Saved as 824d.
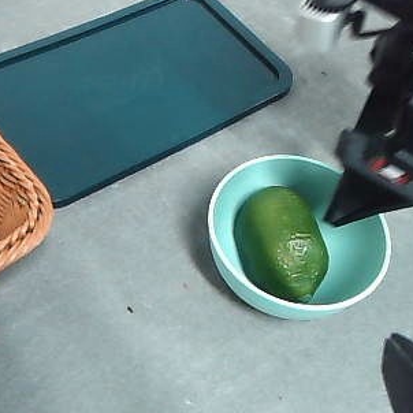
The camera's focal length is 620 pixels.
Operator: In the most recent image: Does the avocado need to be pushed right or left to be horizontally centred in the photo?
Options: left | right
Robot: left
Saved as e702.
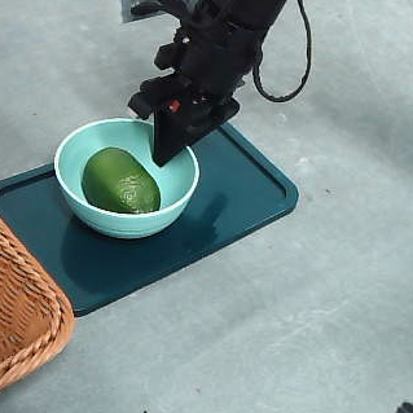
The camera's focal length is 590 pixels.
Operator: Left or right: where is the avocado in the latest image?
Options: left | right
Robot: left
